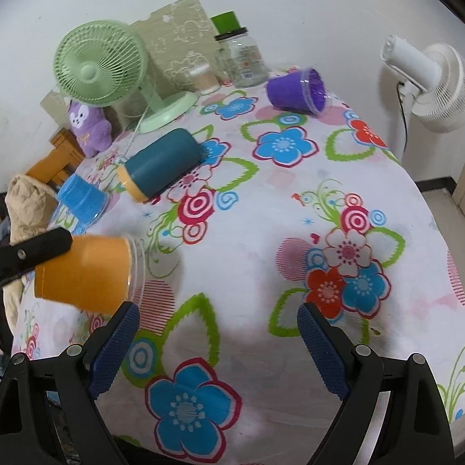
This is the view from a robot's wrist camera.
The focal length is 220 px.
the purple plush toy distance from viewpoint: 0.500 meters
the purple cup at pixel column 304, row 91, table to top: 0.063 meters
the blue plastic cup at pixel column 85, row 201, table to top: 0.077 meters
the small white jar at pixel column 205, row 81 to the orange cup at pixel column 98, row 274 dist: 0.518 meters
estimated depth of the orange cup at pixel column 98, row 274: 0.141 meters
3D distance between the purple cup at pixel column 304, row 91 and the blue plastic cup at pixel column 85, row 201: 0.359 meters
